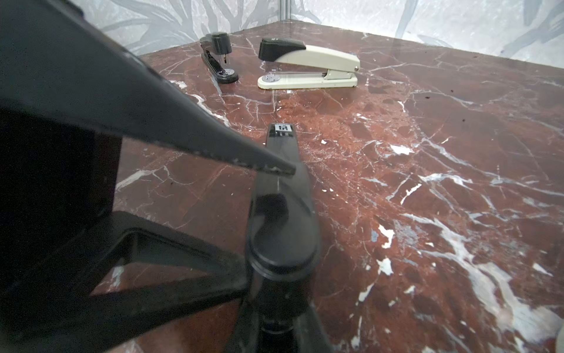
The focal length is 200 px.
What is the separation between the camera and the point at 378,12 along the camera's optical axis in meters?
0.503

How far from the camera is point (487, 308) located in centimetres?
11.3

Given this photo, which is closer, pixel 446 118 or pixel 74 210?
pixel 74 210

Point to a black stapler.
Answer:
(282,189)

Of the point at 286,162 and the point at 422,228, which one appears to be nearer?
the point at 286,162

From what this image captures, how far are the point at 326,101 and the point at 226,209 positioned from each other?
0.203 metres

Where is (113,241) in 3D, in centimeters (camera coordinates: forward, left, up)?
(8.3, 6.7, -2.5)

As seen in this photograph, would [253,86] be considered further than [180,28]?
No

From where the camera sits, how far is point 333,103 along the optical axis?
0.275 meters

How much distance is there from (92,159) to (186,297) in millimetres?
62

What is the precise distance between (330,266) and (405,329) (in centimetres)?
4.7

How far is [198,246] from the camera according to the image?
9.4 cm

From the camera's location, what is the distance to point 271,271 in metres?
0.062

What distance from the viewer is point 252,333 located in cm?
6.3

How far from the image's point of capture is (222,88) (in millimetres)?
319

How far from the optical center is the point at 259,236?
2.71 inches

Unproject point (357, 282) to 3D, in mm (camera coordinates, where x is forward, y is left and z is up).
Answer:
(124, -52, -61)
